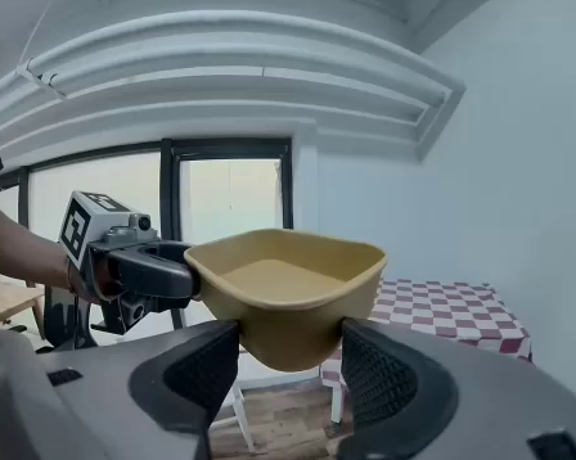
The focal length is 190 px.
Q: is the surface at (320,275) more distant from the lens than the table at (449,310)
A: no
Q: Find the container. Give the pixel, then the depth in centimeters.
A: (288,284), 15 centimetres
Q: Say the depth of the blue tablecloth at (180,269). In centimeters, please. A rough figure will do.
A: not in this picture
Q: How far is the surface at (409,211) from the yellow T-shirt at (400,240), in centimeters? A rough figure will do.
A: no yellow T-shirt visible
